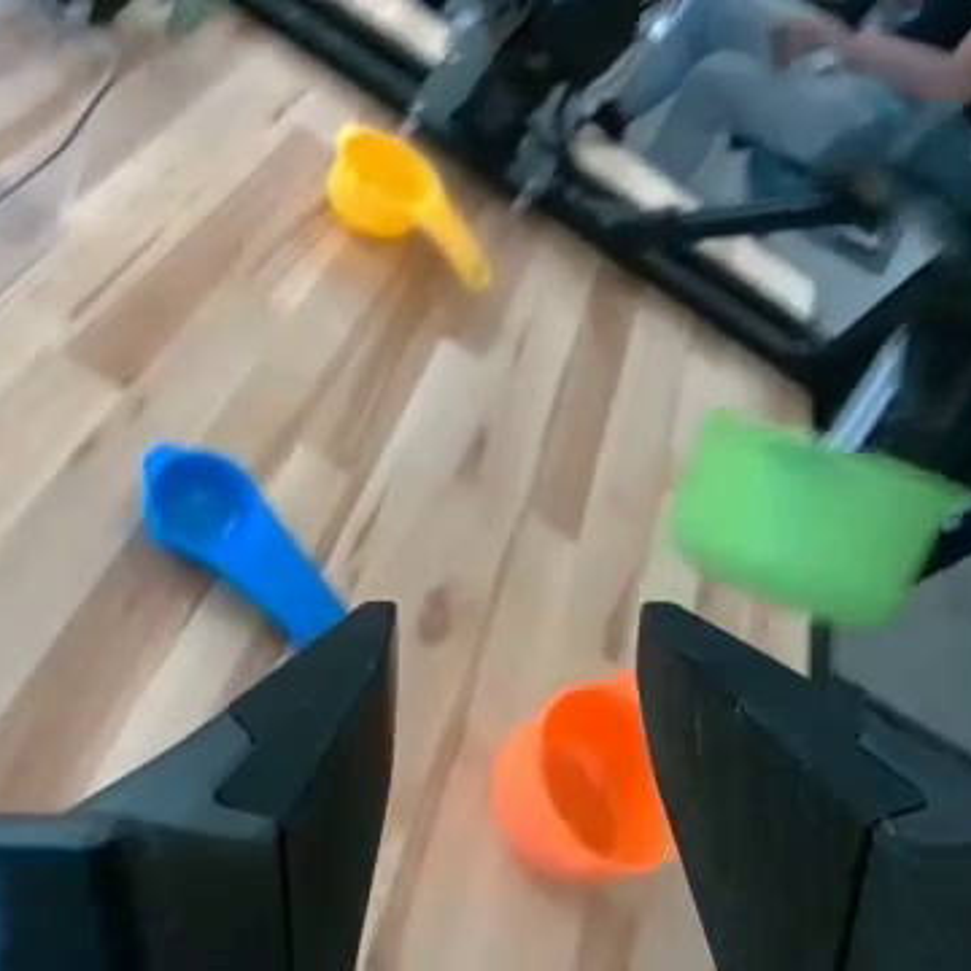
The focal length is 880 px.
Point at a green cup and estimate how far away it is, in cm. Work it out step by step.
Pixel: (807, 524)
Edges: (686, 479), (923, 562)
Apparent size = sqrt((923 - 686)^2 + (562 - 479)^2) = 251 px
True size: about 7.2 cm
Distance from the camera = focal length * true size / apparent size = 880 * 7.2 / 251 = 25.2 cm
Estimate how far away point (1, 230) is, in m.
0.464
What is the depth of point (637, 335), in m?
0.698
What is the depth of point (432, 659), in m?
0.448
